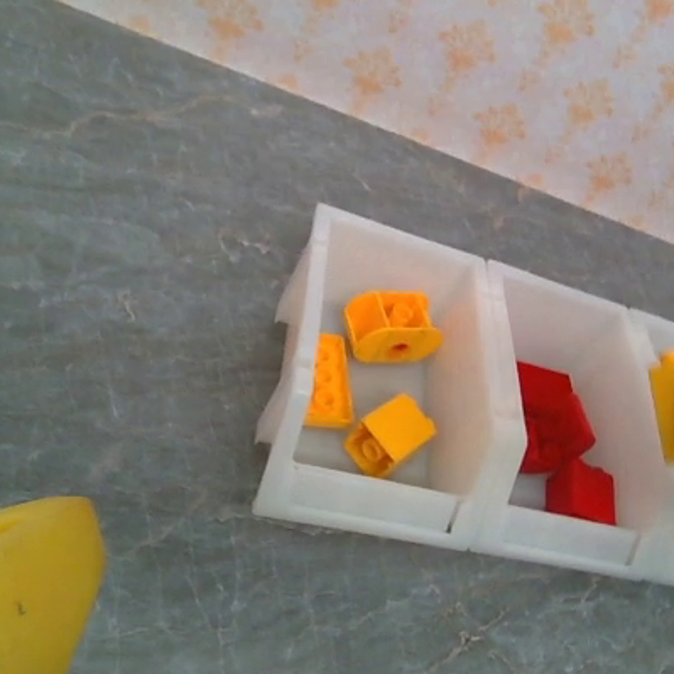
Query: Which side of the fingers is the small orange-yellow studded plastic brick at (330,411) on, and how far over?
[A] left 2 inches
[B] right 2 inches
Result: A
Query: Does the block at (391,330) sit on the left-hand side of the gripper in this picture?
[A] No
[B] Yes
Result: B
Query: fingertips to the small orange-yellow studded plastic brick at (330,411), forward component along the approach axis only?
[A] 6 inches
[B] 10 inches
Result: B
